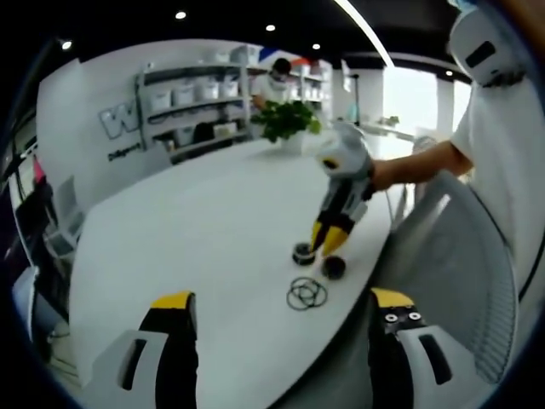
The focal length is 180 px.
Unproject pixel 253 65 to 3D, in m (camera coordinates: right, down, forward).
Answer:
(-0.378, -2.194, 2.094)

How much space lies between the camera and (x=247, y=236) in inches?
15.09

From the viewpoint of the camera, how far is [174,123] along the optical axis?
2117 mm

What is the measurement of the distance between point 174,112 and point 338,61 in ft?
15.06

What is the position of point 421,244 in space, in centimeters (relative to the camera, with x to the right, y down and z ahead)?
(22.6, 5.6, 21.8)

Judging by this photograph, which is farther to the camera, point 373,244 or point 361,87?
point 361,87

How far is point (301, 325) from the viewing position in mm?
210

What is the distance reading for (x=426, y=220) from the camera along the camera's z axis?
0.24 metres

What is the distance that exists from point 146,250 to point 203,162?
746 millimetres

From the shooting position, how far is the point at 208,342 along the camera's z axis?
0.18 metres

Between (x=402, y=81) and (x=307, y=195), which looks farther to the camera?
(x=402, y=81)

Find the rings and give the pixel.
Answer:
(306,293)

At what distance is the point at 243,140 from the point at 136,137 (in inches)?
69.93

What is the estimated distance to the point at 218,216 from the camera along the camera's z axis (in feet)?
1.51

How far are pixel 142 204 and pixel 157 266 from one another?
1.334ft

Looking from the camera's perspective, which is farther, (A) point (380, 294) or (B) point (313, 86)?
(B) point (313, 86)

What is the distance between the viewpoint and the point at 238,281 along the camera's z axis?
0.28m

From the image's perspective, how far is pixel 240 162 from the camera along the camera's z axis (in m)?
0.88
